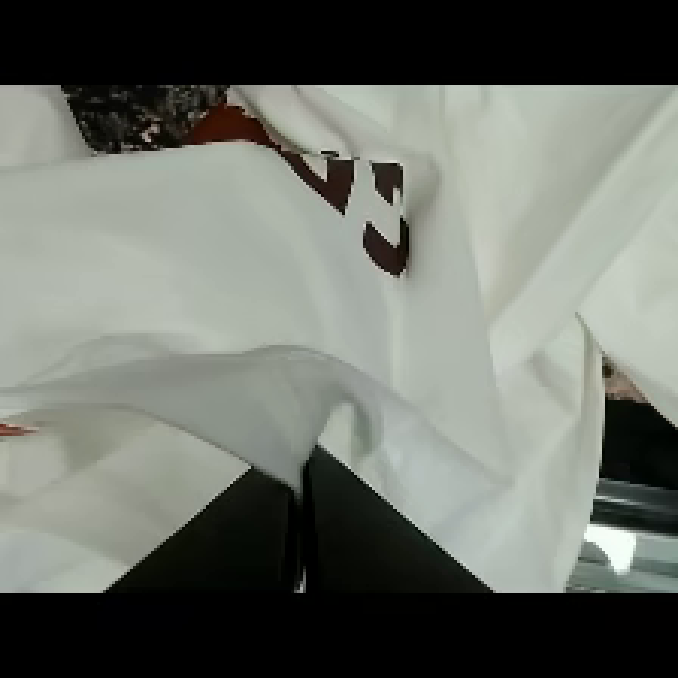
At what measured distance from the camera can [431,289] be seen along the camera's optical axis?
305 millimetres

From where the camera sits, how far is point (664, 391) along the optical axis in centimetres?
32.0

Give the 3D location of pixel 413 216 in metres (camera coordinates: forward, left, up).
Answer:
(0.299, -0.051, 0.068)

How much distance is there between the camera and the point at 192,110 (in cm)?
29.6

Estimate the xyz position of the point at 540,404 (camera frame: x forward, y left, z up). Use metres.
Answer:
(0.331, -0.117, -0.014)

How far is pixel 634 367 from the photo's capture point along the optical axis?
0.318 meters

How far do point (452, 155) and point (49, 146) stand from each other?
17.7 cm

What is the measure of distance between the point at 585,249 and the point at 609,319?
3.8 cm

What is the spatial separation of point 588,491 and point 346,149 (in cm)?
20.1

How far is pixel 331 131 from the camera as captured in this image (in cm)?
29.2

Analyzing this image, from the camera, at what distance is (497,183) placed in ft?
0.972

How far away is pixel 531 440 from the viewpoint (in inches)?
13.25

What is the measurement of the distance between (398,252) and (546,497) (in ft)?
0.485

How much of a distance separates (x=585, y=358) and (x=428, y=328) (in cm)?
7.5

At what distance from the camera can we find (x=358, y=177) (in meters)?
0.288

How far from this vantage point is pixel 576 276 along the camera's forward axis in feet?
0.970

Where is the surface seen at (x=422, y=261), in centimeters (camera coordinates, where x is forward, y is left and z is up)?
(30.2, -5.5, 4.9)
